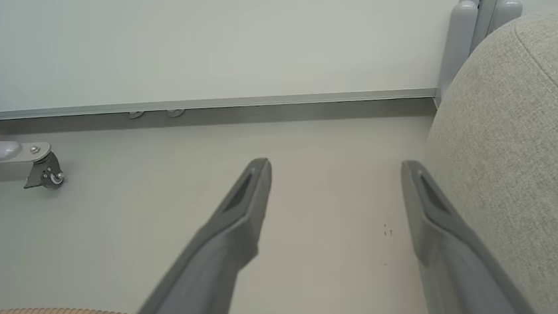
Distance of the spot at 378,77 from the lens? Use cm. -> 55.4
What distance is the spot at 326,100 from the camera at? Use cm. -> 60.1
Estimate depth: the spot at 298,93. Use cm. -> 59.8
